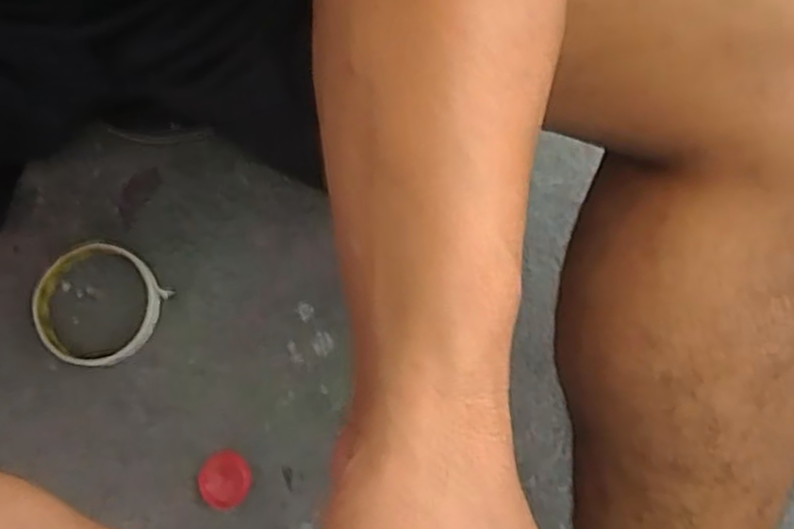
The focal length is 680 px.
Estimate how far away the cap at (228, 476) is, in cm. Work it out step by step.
Endpoints: (225, 449), (225, 511)
Physical size: about 4.1 cm
Apparent size = 511 - 449 = 62 px
Distance from the camera = focal length * physical size / apparent size = 680 * 4.1 / 62 = 45.0 cm
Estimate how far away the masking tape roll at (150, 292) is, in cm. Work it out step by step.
Endpoints: (49, 353), (142, 260)
Physical size: about 9.2 cm
Apparent size = sqrt((142 - 49)^2 + (353 - 260)^2) = 132 px
Distance from the camera = focal length * physical size / apparent size = 680 * 9.2 / 132 = 47.4 cm
